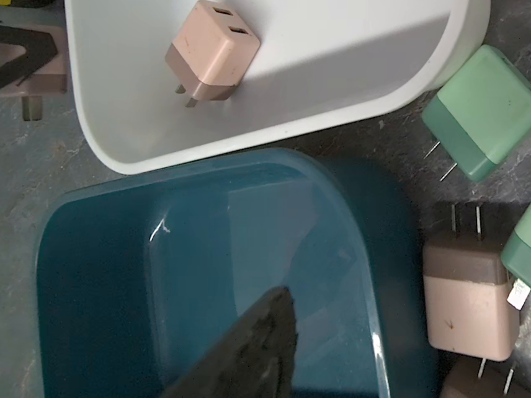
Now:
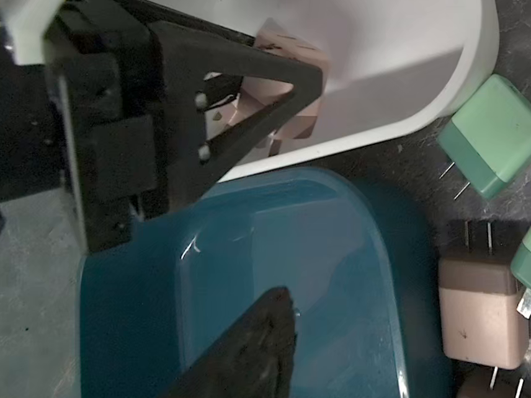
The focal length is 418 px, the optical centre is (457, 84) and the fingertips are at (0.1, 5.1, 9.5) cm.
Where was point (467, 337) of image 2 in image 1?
[454, 327]
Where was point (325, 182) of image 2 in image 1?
[296, 165]
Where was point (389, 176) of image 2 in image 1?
[370, 155]
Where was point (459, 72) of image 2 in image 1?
[446, 42]
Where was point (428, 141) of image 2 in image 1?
[412, 116]
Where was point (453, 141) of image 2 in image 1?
[438, 119]
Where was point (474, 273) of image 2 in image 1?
[461, 260]
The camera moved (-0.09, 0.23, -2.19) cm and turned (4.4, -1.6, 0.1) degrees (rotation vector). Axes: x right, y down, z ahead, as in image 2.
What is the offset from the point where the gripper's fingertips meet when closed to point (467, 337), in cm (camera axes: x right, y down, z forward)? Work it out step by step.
In image 1: (454, 327)
Lens distortion: small
Without the rotation = (454, 327) rotated by (-4.4, 1.6, -0.1) degrees = (466, 372)
Parallax in y = 372 - 337 = 35 px
Pixels from centre = 372 - 84 = 288 px
Depth = (focal length × move down - pixels from centre × move ahead) / parallax = (418 × 0.23 - 288 × (-2.19)) / 35 = (96.14 - (-630.72)) / 35 = 726.86 / 35 = 20.8 cm
Right of the camera ≈ 0.5 cm
Down from the camera ≈ 11.8 cm
From the fingertips = (right, down, depth) - fingertips = (0.5, 11.8, 20.8) - (0.1, 5.1, 9.5) = (0.4, 6.7, 11.3) cm
Is that point where the fingertips would close? no
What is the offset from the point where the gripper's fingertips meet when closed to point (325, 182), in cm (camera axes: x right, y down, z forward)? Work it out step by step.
In image 1: (296, 165)
Lens distortion: small
Without the rotation = (296, 165) rotated by (-4.4, 1.6, -0.1) degrees = (307, 198)
Parallax in x = 307 - 325 = -18 px
Pixels from centre = 307 - 457 = -150 px
Depth = (focal length × move right - pixels from centre × move ahead) / parallax = (418 × (-0.09) - (-150) × (-2.19)) / (-18) = (-37.62 - 328.5) / (-18) = -366.12 / (-18) = 20.3 cm
Right of the camera ≈ -6.4 cm
Down from the camera ≈ 4.4 cm
From the fingertips = (right, down, depth) - fingertips = (-6.4, 4.4, 20.3) - (0.1, 5.1, 9.5) = (-6.5, -0.7, 10.8) cm
Is that point where the fingertips would close? no
